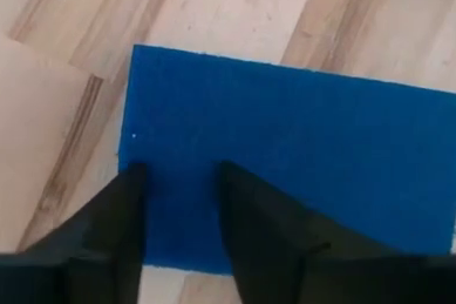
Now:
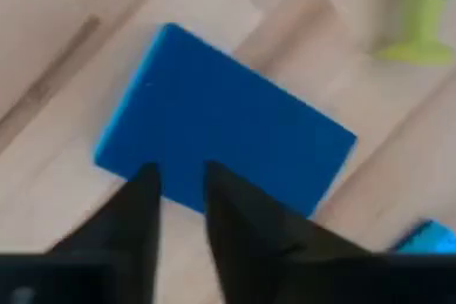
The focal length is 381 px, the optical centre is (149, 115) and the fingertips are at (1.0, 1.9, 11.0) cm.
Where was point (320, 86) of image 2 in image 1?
[417, 59]
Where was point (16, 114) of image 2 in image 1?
[41, 221]
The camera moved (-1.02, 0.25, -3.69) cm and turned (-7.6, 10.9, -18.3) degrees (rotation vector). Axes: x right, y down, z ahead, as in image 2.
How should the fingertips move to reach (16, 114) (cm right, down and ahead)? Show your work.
Same point in image 1: (41, 221)
Lens distortion: small
Without the rotation = (41, 221) rotated by (7.6, -10.9, 18.3) degrees = (-61, 122)
Disparity in x = -61 - 16 = -77 px
Pixels from centre = -61 - 149 = -210 px
Depth = (focal length * move right - pixels from centre * move ahead) / disparity = (381 * (-1.02) - (-210) * (-3.69)) / (-77) = (-388.62 - 774.9) / (-77) = -1163.52 / (-77) = 15.1 cm
Right of the camera = (x - centre x) * depth / focal length = (16 - 149) * 15.1 / 381 = -5.3 cm
Down from the camera = (y - centre y) * depth / focal length = (114 - 115) * 15.1 / 381 = 0.0 cm
Offset = (right, down, depth) - fingertips = (-5.3, 0.0, 15.1) - (1.0, 1.9, 11.0) = (-6.3, -1.9, 4.1) cm
Between the fingers? no
